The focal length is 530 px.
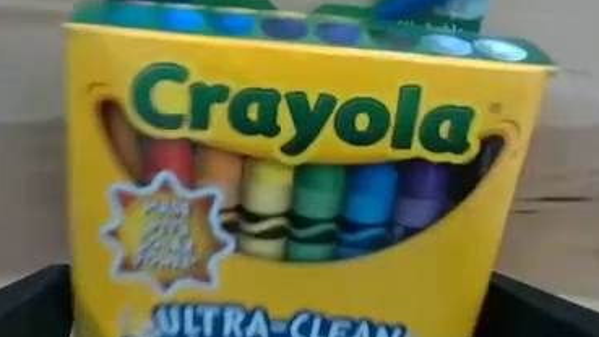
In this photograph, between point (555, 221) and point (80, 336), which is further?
point (555, 221)

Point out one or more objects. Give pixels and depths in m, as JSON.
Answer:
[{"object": "yellow-green crayon box", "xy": [286, 247], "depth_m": 0.087}]

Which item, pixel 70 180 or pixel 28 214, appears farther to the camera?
pixel 28 214

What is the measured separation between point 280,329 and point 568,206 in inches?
2.98

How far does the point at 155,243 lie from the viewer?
0.085m

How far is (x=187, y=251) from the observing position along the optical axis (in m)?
0.086

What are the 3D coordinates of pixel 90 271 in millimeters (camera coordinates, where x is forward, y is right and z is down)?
(87, -36, 18)

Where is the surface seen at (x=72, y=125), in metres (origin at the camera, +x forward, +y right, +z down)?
(0.079, -0.036, -0.007)

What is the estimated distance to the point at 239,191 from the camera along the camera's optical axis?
0.273ft

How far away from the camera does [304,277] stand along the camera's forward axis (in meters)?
0.089

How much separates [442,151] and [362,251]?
0.020m

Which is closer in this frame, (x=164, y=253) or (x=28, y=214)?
(x=164, y=253)

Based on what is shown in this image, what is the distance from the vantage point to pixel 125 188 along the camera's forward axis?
0.269 feet

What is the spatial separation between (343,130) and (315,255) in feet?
0.070

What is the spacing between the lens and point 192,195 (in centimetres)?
8.3

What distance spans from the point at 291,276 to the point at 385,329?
2.0 centimetres

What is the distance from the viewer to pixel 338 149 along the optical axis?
0.082 m

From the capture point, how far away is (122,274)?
8.7 centimetres
